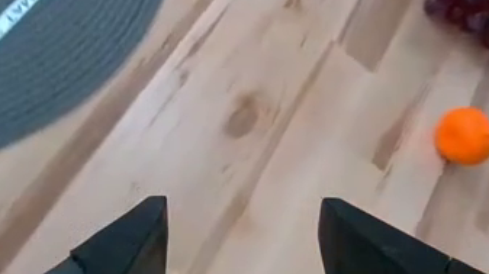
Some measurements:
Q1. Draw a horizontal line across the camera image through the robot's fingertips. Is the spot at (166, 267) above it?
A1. no

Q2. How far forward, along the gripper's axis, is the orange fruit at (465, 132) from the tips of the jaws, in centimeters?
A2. ~22.8 cm

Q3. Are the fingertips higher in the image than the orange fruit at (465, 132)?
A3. no

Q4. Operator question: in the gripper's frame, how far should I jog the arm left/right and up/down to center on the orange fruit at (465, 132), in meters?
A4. 0.177 m right, 0.057 m down

